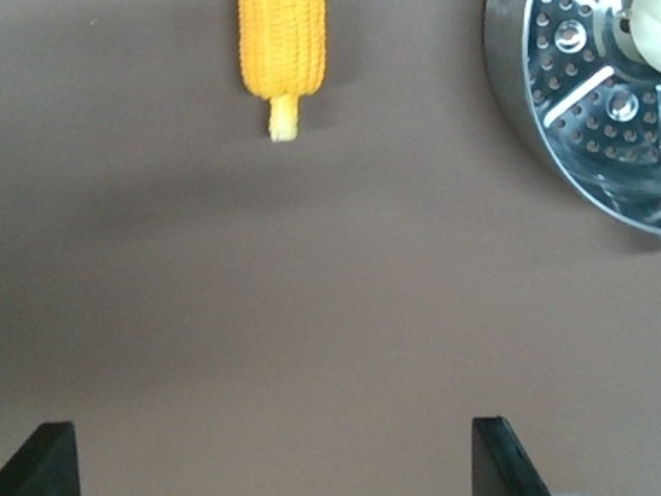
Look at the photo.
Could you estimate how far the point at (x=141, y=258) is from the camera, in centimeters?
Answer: 46 cm.
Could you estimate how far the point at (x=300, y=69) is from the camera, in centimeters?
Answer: 38 cm.
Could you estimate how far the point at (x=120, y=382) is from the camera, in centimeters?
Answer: 50 cm.
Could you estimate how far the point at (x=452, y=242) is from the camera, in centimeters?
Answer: 47 cm.
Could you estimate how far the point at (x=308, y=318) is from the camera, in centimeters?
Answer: 49 cm.
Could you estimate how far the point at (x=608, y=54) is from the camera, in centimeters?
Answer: 42 cm.
